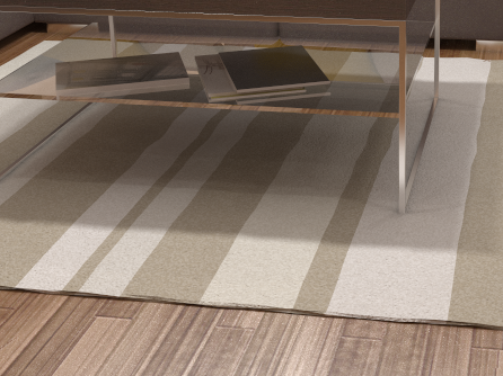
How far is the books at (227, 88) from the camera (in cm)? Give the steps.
Endpoints: (203, 90), (304, 82)
True size ≈ 27.1 cm
Size in pixels = √((304 − 203)² + (90 − 82)²) = 101 px
Focal length ≈ 1000 px
Distance = focal length × true size / size in pixels = 1000 × 27.1 / 101 = 268.3 cm
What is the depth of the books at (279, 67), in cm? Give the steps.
Endpoints: (218, 54), (328, 82)
True size ≈ 30.5 cm
Size in pixels = √((328 − 218)² + (82 − 54)²) = 114 px
Distance = focal length × true size / size in pixels = 1000 × 30.5 / 114 = 267.5 cm
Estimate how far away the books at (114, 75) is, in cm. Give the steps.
Endpoints: (55, 83), (186, 71)
True size ≈ 35.2 cm
Size in pixels = √((186 − 55)² + (83 − 71)²) = 132 px
Distance = focal length × true size / size in pixels = 1000 × 35.2 / 132 = 266.7 cm
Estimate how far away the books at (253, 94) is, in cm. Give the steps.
Endpoints: (207, 97), (315, 92)
True size ≈ 28.9 cm
Size in pixels = √((315 − 207)² + (97 − 92)²) = 108 px
Distance = focal length × true size / size in pixels = 1000 × 28.9 / 108 = 267.6 cm
